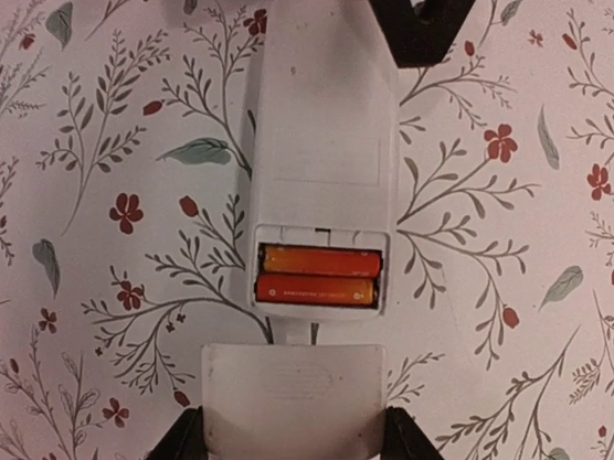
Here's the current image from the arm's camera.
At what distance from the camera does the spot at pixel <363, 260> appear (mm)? It's about 133 millimeters away.
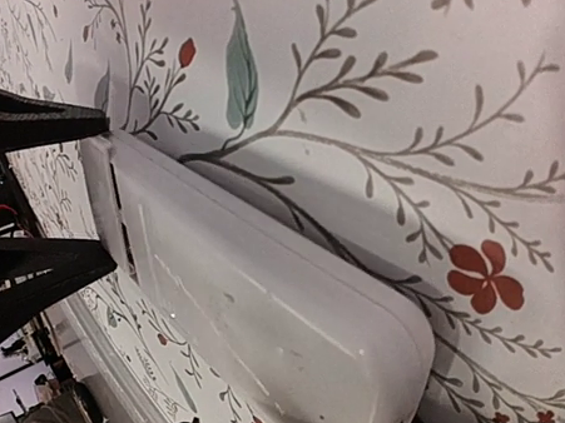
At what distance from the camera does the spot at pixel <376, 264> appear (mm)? It's about 84 millimeters away.
